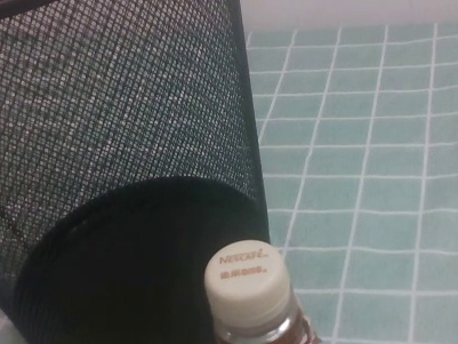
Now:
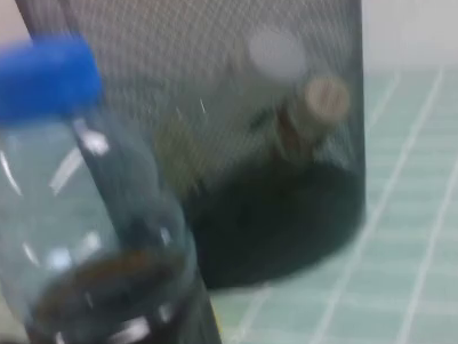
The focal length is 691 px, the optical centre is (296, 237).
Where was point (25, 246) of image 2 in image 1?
out of view
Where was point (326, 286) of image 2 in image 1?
out of view
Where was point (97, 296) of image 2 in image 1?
out of view
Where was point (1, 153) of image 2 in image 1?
out of view
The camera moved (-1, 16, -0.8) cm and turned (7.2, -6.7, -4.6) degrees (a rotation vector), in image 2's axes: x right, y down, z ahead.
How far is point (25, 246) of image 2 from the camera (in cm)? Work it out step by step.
Same point in image 1: out of view, so can't triangulate
Depth by eye ≈ 23.2 cm
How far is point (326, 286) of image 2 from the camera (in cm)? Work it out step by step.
Same point in image 1: out of view, so can't triangulate
Depth by eye ≈ 42.3 cm
